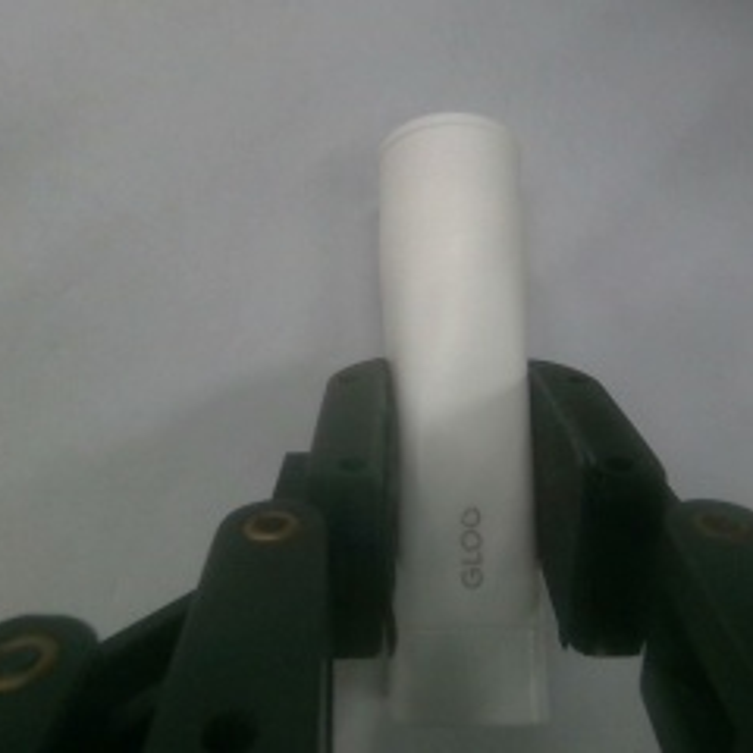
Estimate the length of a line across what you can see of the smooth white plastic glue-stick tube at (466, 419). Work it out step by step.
Physical size ≈ 1.6 cm
Edges: (398, 421), (527, 419)
Apparent size = √((527 − 398)² + (421 − 419)²) = 129 px
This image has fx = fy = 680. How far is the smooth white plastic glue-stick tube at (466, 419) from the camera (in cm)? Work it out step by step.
Distance = focal length × physical size ÷ apparent size = 680 × 1.6 ÷ 129 = 8.4 cm
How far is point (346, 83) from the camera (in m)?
0.137
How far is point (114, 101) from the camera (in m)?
0.125
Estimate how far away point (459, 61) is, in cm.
14.6
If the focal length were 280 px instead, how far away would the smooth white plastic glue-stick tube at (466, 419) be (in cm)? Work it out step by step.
Distance = focal length × physical size ÷ apparent size = 280 × 1.6 ÷ 129 = 3.5 cm
